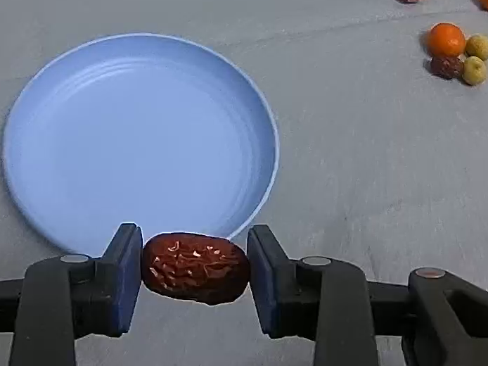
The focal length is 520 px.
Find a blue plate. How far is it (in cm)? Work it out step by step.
Position in the image: (148, 131)
Edge pixels: (2, 160), (274, 122)
Size in pixels = √((274 − 2)² + (160 − 122)²) = 275 px
Actual size ≈ 20.1 cm
Depth = focal length × actual size ÷ size in pixels = 520 × 20.1 ÷ 275 = 38.0 cm
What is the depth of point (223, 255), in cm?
13.6
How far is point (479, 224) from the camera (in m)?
0.369
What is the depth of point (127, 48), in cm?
42.7
